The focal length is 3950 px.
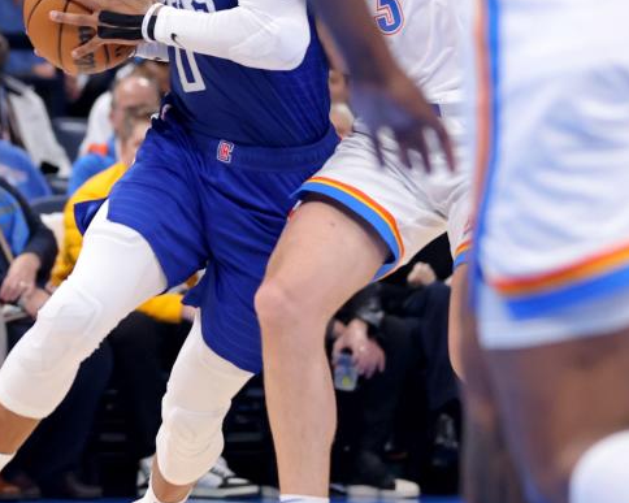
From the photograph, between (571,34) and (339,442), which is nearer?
(571,34)

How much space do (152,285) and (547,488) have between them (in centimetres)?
485

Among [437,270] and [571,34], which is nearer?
[571,34]

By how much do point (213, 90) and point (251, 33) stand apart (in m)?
0.41

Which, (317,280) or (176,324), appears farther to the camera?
(176,324)

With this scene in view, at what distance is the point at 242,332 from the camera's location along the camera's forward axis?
9.28 m

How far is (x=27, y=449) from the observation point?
54.7 ft

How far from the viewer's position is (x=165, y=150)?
31.1 ft

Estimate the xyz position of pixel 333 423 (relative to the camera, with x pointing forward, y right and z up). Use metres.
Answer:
(8.63, 0.04, -0.37)

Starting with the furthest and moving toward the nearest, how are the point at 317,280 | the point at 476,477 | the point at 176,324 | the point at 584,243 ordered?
the point at 176,324, the point at 317,280, the point at 476,477, the point at 584,243

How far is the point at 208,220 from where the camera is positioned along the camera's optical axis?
927 cm

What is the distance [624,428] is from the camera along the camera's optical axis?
14.2 ft

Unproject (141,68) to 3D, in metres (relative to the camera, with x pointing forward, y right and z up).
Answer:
(18.16, -0.80, 0.84)

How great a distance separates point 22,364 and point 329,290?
3.10 feet

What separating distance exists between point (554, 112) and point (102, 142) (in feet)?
46.9

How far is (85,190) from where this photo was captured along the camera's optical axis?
16308mm

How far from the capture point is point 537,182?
4.30m

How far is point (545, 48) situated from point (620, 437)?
43 centimetres

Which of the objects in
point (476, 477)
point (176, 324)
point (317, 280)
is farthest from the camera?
point (176, 324)

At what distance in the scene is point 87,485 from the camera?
54.8ft

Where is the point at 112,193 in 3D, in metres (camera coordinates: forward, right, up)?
(9.34, -0.48, 0.14)

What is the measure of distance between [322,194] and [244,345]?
0.80 m

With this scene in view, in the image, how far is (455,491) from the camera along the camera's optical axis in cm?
1799
